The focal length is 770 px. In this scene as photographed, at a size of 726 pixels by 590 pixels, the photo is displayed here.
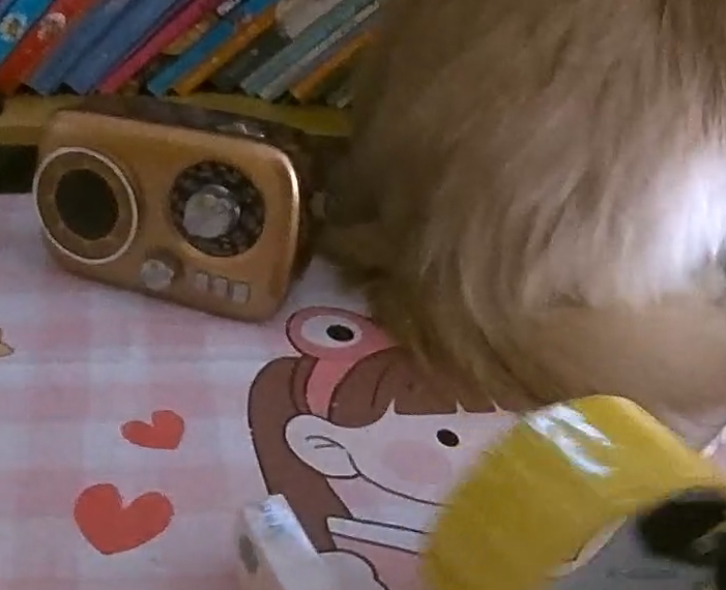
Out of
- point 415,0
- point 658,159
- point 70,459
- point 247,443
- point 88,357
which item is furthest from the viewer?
point 415,0

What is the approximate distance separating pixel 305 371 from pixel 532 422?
0.502 ft

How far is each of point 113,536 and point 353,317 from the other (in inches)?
7.14

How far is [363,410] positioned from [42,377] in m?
0.135

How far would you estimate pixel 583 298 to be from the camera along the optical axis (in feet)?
1.191

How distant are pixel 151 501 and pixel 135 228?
142mm

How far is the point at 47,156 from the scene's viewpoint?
34.3 centimetres

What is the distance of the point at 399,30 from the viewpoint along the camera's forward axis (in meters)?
0.412

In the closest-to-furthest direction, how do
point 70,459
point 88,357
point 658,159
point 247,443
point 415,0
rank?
point 70,459, point 247,443, point 88,357, point 658,159, point 415,0

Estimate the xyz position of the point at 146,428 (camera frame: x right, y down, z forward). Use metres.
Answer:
(-0.083, 0.050, 0.285)

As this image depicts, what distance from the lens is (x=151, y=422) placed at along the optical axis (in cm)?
28.7

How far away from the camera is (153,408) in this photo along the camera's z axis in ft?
0.972

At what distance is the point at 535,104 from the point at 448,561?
0.231m

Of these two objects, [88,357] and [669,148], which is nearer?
[88,357]

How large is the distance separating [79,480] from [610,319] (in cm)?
25.3

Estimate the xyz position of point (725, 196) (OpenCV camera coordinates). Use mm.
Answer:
(189, -59, 373)

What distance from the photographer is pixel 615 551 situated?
0.543 feet

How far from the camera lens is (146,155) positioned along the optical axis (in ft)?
1.098

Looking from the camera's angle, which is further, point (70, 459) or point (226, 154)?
point (226, 154)

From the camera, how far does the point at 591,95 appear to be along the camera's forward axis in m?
0.345

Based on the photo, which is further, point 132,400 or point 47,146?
point 47,146

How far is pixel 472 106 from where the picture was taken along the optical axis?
1.181 feet

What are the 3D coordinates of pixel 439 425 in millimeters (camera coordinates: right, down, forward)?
(32, 54, 321)
